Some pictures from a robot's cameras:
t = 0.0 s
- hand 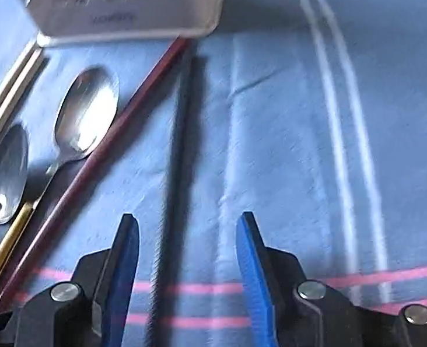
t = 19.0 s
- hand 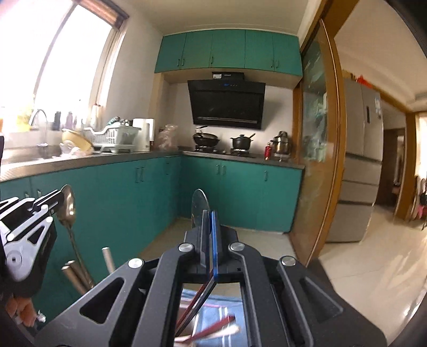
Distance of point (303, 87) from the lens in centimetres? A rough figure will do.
155cm.

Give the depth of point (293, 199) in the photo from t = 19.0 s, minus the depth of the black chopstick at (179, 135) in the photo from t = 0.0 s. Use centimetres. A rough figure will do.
140cm.

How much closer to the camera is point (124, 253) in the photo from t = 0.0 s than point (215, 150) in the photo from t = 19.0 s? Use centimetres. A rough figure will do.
183cm.

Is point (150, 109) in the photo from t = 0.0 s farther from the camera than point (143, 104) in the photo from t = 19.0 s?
No.

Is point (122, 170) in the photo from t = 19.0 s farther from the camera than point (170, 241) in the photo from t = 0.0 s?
Yes.

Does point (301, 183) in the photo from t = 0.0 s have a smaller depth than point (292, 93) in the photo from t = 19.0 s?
Yes.

